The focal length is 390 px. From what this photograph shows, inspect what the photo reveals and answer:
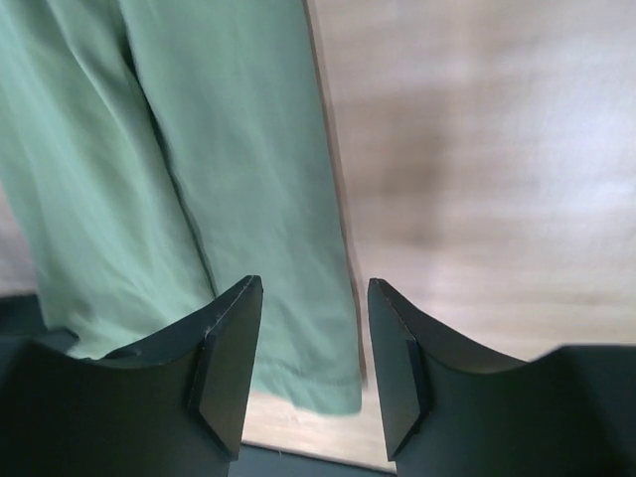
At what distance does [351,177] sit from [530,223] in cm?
7.1

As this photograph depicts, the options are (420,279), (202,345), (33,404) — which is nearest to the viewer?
(33,404)

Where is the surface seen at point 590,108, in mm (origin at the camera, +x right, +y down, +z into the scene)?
(89, -42, 126)

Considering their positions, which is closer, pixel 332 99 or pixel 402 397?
pixel 402 397

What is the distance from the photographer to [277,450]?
10.31 inches

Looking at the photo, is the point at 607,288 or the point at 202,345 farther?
the point at 607,288

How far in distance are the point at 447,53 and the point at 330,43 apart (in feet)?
0.139

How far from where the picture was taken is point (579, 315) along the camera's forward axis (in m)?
0.156

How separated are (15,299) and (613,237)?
1.055ft

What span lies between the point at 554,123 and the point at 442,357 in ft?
0.336

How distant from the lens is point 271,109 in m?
0.161

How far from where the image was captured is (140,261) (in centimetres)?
21.9

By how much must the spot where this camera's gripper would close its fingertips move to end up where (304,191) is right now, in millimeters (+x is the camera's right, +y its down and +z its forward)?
(-4, -39, 22)

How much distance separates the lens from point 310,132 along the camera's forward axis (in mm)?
159

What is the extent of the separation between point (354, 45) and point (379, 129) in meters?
0.032

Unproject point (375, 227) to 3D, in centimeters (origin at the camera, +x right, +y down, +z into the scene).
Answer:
(2.4, -0.5, 16.9)

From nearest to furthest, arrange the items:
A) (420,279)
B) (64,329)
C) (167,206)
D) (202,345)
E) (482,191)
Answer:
(202,345)
(482,191)
(420,279)
(167,206)
(64,329)

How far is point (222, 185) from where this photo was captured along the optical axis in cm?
18.5

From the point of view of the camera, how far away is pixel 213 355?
0.081 m

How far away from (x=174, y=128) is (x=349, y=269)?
0.339 ft

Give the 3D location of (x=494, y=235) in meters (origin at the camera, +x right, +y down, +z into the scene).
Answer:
(0.069, -0.001, 0.153)

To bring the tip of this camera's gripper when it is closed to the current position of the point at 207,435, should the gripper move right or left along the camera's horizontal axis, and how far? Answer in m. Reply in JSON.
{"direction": "left", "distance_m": 0.020}

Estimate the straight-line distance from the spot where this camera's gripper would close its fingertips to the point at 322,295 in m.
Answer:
0.045

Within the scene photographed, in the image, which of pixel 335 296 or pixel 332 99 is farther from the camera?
pixel 335 296

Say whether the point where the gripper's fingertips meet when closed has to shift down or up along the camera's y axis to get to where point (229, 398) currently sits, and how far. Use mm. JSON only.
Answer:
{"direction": "down", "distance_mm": 22}

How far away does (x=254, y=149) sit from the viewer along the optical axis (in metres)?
0.171

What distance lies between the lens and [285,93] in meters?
0.156
